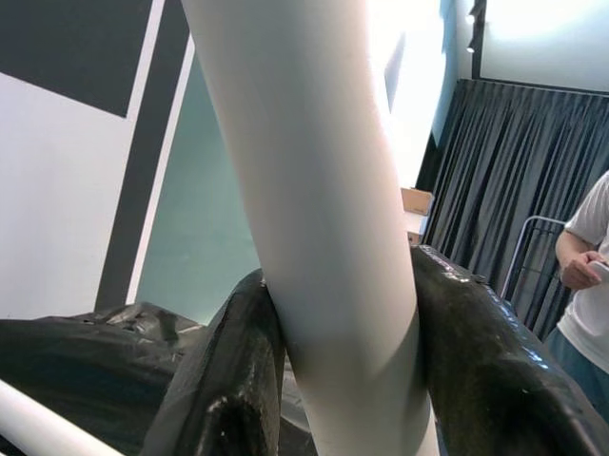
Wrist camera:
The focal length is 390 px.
The point at x=290, y=348 sits 0.078 m from the camera.
The distance from the camera to the point at x=351, y=126 is 0.064 m.
The picture puts the point at x=502, y=317 at a depth of 0.062 m.
The point at x=393, y=226 has a depth from the camera of 0.071 m.
